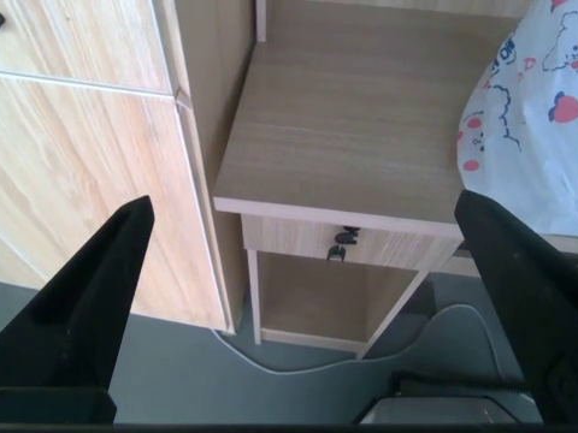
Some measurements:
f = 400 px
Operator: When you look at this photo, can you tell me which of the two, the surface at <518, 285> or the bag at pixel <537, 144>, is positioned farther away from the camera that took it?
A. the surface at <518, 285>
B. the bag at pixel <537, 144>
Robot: B.
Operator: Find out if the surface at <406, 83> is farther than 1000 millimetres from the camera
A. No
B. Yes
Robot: A.
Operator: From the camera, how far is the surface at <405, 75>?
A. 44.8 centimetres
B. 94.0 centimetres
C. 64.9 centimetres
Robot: C.
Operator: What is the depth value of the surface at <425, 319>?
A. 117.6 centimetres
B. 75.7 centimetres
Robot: A.
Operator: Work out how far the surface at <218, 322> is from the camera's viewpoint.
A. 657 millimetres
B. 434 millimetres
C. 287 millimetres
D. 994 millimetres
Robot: D.
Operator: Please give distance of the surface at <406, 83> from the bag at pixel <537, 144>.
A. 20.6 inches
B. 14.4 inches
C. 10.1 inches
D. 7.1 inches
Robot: C.
